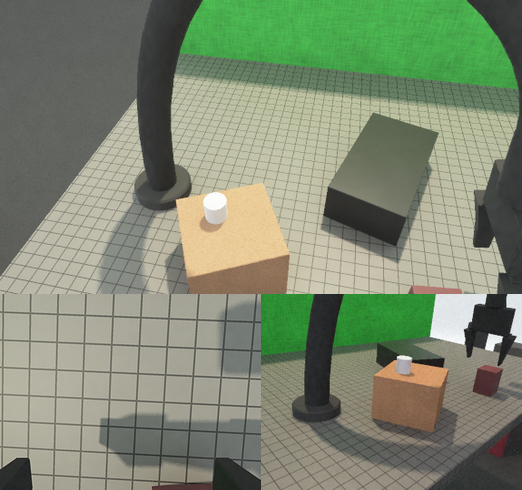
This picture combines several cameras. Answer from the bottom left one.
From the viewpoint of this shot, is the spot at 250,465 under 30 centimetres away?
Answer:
yes
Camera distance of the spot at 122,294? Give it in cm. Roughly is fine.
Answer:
It's roughly 17 centimetres from the lens.
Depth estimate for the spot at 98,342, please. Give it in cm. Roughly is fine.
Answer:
Looks like 17 centimetres.
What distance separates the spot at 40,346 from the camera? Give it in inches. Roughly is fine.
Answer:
About 7 inches.
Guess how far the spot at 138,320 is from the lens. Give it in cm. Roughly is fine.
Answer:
I'd say 17 centimetres.
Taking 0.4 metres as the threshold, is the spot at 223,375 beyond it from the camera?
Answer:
no
